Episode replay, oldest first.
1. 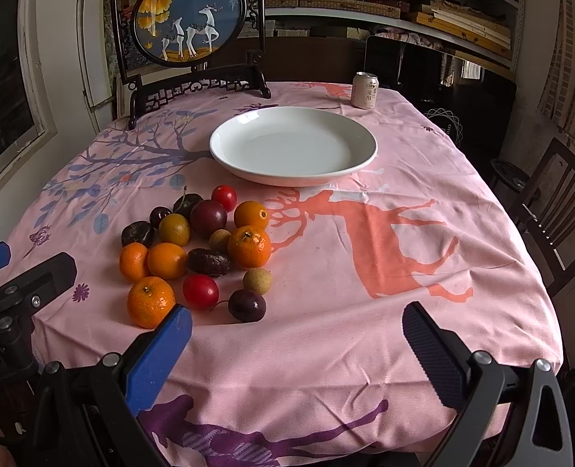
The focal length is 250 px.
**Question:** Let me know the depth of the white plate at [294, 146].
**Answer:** 15.4 inches

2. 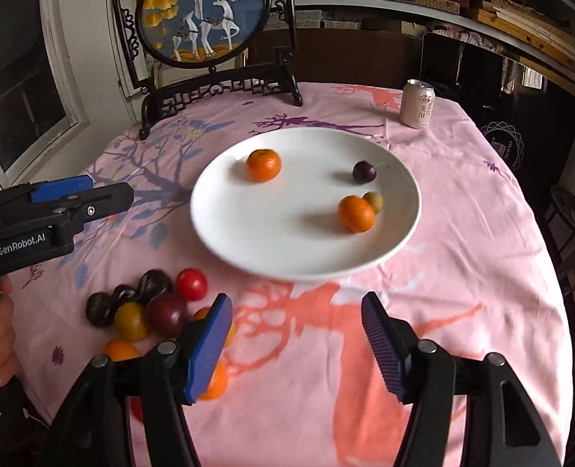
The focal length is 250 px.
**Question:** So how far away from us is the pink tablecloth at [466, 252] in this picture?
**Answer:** 8.7 inches

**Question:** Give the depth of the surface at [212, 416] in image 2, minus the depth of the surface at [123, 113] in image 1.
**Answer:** -42.7 inches

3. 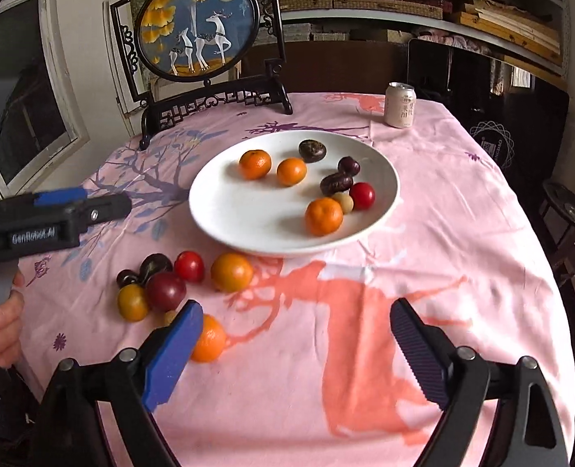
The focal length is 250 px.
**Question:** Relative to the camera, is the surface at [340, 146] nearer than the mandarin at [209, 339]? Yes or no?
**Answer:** no

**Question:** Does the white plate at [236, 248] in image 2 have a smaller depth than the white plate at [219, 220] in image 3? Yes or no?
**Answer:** yes

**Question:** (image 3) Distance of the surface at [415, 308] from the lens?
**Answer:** 7.6 inches

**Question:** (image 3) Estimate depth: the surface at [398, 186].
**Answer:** 10.3 inches

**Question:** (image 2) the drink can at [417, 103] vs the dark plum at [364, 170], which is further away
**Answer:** the drink can

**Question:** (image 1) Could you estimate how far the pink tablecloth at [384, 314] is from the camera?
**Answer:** 7.5 inches

